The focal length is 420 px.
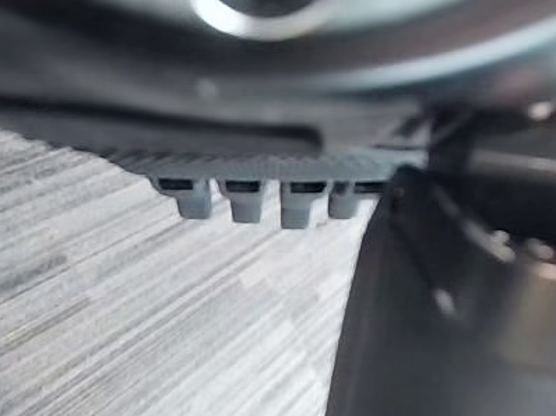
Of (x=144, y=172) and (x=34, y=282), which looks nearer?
(x=144, y=172)

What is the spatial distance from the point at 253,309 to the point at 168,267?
0.196 m

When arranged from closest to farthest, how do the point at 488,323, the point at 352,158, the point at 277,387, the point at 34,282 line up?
the point at 488,323
the point at 352,158
the point at 34,282
the point at 277,387

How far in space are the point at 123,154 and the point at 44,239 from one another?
586 mm

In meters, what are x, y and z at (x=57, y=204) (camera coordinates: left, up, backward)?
(0.310, 0.005, -0.587)

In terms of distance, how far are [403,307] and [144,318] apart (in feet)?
2.176

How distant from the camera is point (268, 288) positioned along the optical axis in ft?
2.682

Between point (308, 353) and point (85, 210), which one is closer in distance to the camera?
point (85, 210)

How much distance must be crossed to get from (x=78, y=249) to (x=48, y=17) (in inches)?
24.26

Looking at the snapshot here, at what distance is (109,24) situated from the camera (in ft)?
0.162

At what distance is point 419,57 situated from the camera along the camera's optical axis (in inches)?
1.93

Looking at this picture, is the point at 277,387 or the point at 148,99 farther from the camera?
the point at 277,387

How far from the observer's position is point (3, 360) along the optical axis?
0.532 meters

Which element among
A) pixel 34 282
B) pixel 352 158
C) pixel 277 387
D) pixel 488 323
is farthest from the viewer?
pixel 277 387

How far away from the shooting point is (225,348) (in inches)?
29.17

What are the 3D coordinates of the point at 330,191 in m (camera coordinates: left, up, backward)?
(-0.015, 0.004, -0.115)

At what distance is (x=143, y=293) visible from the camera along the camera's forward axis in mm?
655

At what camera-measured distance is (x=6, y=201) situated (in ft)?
1.803

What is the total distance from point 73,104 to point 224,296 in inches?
28.33

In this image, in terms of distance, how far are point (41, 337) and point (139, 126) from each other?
62.0cm

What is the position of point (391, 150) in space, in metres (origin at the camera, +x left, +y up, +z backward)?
(-0.018, 0.009, -0.064)

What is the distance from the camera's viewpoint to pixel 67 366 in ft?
1.907

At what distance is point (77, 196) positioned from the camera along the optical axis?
604 millimetres
